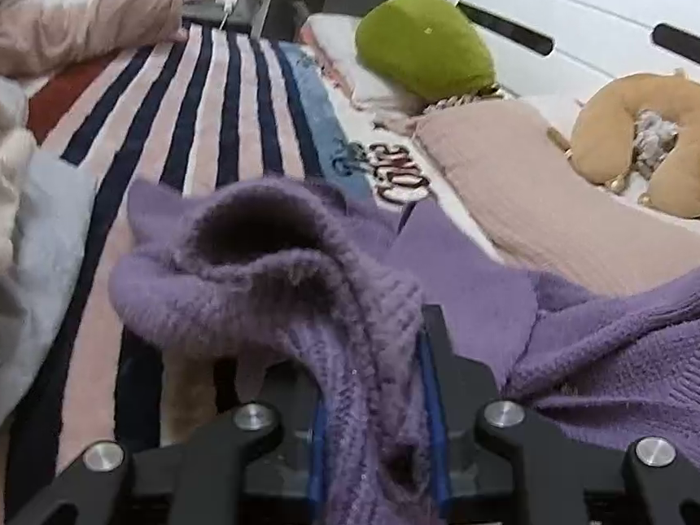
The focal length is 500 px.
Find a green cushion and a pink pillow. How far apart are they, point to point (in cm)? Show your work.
Green cushion: at (428, 47), depth ≈ 105.8 cm
Pink pillow: at (552, 202), depth ≈ 71.9 cm
Gap in the image plane ≈ 36.3 cm
Depth gap = 105.8 - 71.9 = 33.9 cm
Straight-line distance = √(gap in the image plane² + depth gap²) = √(36.3² + 33.9²) = 49.7 cm
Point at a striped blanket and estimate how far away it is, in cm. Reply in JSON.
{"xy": [216, 96], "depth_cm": 89.8}
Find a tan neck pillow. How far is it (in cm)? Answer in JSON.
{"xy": [673, 137], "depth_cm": 78.1}
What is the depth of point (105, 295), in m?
0.363
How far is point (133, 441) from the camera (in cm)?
25.9
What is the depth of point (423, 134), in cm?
95.3
